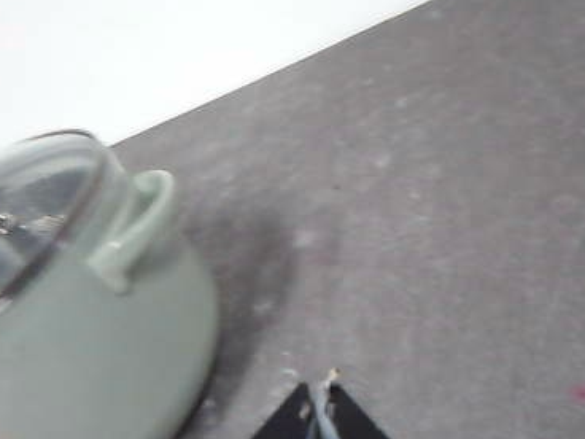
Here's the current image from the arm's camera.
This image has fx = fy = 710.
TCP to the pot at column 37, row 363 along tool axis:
171 mm
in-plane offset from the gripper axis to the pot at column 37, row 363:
left by 126 mm; down by 87 mm
